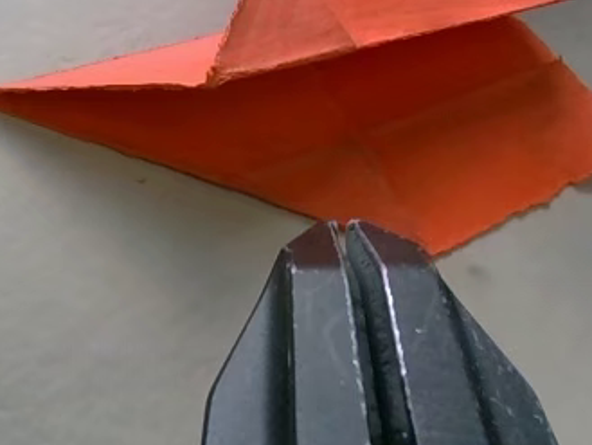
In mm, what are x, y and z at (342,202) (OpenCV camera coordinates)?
(10, -5, 160)

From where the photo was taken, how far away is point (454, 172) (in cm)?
17.5

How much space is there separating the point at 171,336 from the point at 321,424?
7.8 centimetres

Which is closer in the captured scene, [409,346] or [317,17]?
[409,346]

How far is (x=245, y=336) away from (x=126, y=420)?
0.203 ft

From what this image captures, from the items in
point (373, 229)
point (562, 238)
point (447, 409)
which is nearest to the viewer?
point (447, 409)

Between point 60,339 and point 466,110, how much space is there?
117mm

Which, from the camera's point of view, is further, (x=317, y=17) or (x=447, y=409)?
(x=317, y=17)

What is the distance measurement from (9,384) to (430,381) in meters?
0.085

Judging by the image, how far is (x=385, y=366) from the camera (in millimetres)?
67

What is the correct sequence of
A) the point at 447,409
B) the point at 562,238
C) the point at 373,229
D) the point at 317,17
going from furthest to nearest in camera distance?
1. the point at 562,238
2. the point at 317,17
3. the point at 373,229
4. the point at 447,409

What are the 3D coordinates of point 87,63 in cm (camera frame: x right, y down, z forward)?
(-4.8, -3.7, 16.3)

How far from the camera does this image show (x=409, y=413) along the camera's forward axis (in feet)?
0.202

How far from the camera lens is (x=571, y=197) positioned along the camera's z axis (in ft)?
0.589

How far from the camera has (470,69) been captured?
0.194 meters

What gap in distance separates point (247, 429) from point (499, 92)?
0.153 meters

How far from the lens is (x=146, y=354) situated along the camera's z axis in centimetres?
13.1

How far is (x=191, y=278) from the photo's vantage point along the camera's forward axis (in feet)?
0.463

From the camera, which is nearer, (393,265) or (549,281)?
(393,265)

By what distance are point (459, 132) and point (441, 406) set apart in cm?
12.9

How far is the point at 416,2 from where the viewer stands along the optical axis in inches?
6.23

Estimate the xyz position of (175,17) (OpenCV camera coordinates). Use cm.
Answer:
(-3.1, -5.2, 17.8)

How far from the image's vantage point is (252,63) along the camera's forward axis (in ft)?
0.419
